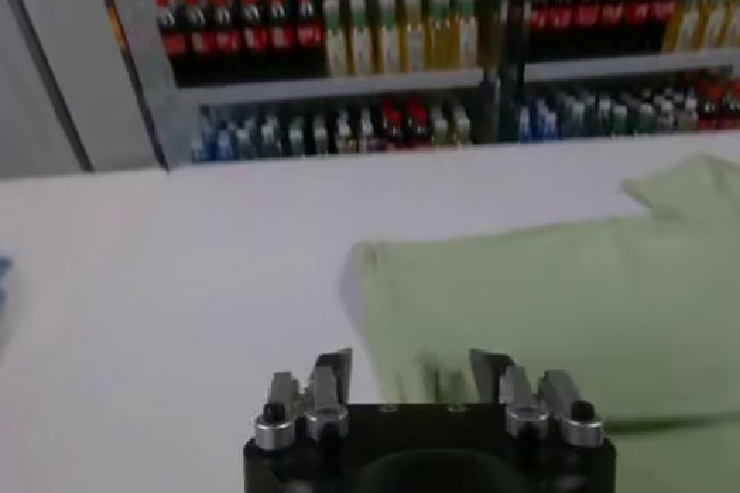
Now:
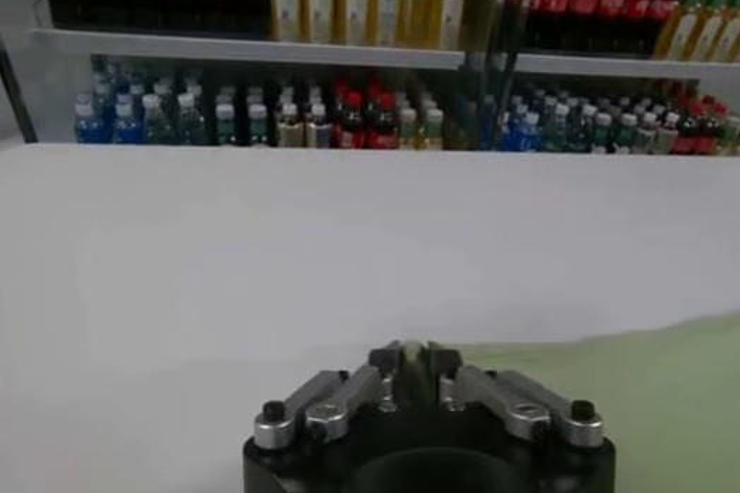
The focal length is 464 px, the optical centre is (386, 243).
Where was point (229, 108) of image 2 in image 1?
[299, 133]
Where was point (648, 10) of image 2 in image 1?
[649, 13]
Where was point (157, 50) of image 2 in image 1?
[245, 96]
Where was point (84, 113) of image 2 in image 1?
[197, 148]
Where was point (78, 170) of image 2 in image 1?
[210, 177]
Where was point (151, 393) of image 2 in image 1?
[251, 263]
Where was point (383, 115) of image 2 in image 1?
[420, 127]
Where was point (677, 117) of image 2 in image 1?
[695, 104]
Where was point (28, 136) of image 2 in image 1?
[163, 164]
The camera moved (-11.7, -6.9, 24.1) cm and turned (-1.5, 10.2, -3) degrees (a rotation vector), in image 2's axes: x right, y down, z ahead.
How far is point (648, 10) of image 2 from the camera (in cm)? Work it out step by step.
In image 1: (649, 13)
Lens distortion: small
With the camera's turn undone = (649, 13) rotated by (1.5, -10.2, 3) degrees = (562, 28)
Shift in x = 562 - 648 = -86 px
Pixels from centre = 562 - 386 = 176 px
Depth = (focal length · move right - pixels from centre · move ahead) / shift = (464 · (-11.7) - 176 · 24.1) / (-86) = (-5428.8 - 4241.6) / (-86) = -9670.4 / (-86) = 112.4 cm
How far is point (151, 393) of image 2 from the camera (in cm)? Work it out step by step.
In image 1: (251, 263)
Lens distortion: small
With the camera's turn undone = (251, 263) rotated by (1.5, -10.2, 3) degrees = (155, 242)
Shift in y = 242 - 393 = -151 px
Pixels from centre = 242 - 243 = -1 px
Depth = (focal length · move down - pixels from centre · move ahead) / shift = (464 · (-6.9) - (-1) · 24.1) / (-151) = (-3201.6 - (-24.1)) / (-151) = -3177.5 / (-151) = 21.0 cm
